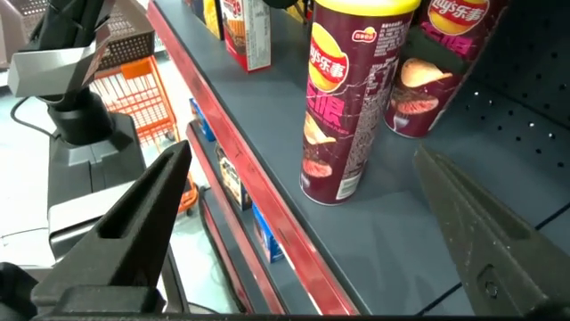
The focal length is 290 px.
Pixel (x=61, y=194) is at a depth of 456 millimetres.
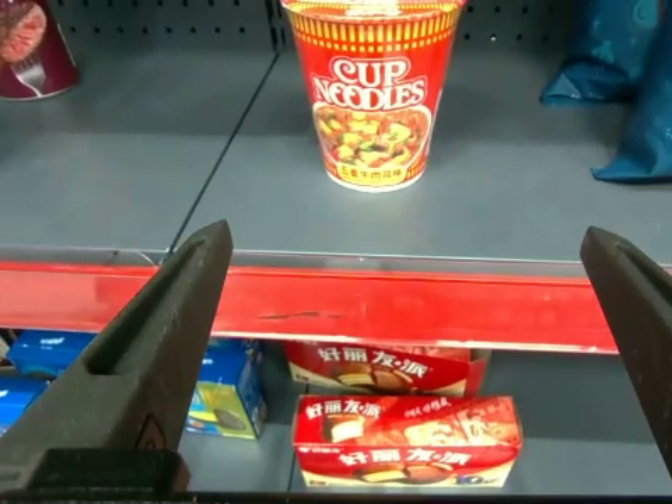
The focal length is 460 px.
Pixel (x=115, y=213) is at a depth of 285 millimetres.
